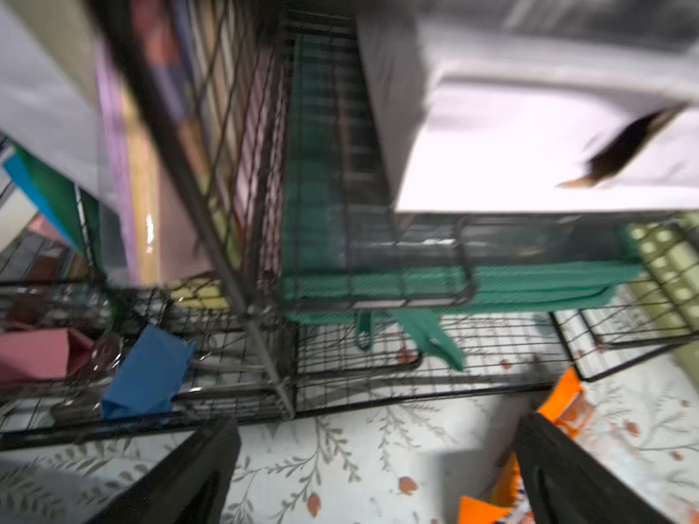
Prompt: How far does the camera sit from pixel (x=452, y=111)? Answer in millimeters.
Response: 74

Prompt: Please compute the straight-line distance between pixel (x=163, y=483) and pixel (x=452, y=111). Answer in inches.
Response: 4.3

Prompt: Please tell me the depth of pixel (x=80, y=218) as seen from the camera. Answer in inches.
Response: 6.1

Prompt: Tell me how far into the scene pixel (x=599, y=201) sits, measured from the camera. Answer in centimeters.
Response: 10.2

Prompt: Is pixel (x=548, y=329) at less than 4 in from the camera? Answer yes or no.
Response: no

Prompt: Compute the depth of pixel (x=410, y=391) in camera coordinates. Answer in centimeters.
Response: 20.7

